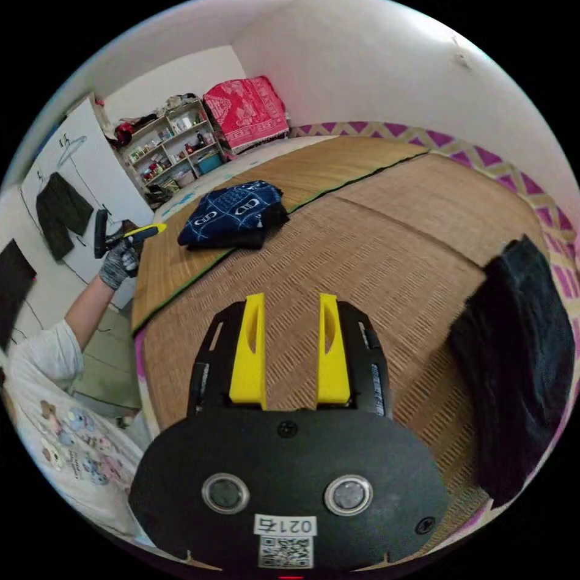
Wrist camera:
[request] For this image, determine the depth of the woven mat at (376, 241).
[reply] 12.1 inches
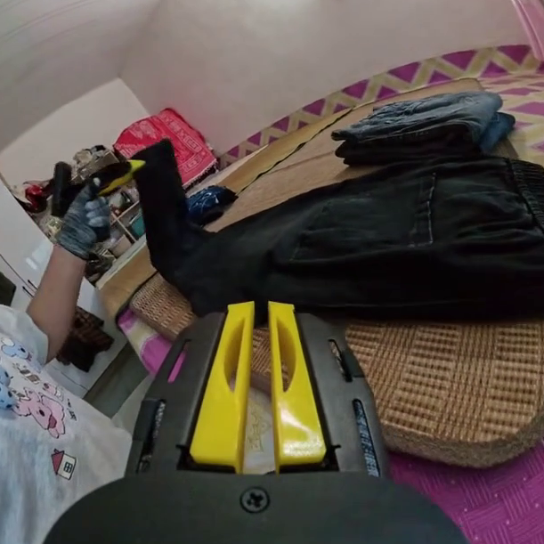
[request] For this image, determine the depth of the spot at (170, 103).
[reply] 115.7 inches
